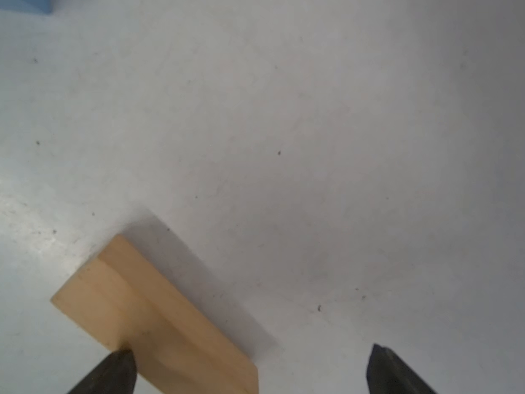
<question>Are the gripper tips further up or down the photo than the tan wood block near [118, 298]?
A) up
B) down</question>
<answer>B)</answer>
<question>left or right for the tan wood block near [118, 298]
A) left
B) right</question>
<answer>A)</answer>
